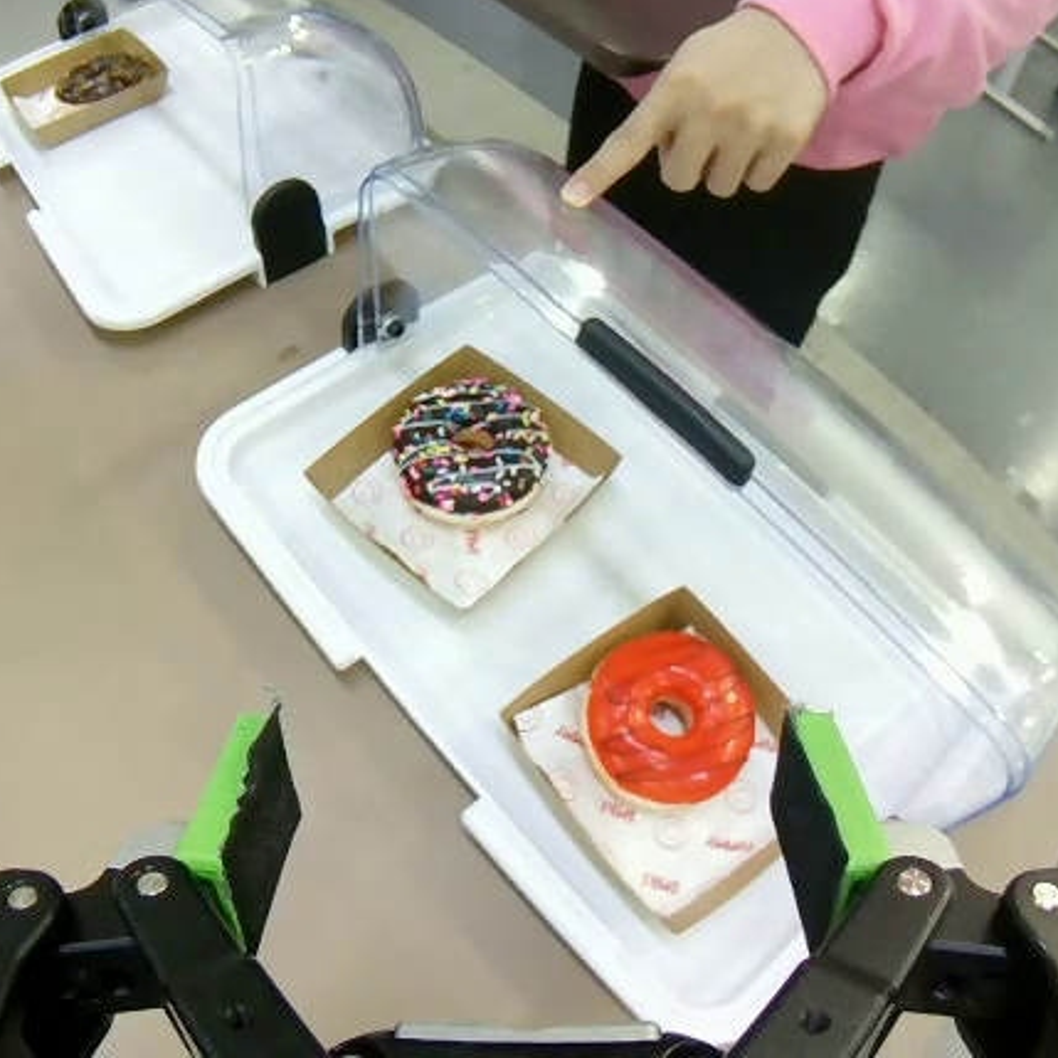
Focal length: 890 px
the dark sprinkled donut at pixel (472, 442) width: 8.7 cm
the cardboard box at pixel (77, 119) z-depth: 69.7 cm
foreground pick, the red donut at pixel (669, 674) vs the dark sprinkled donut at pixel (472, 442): the red donut
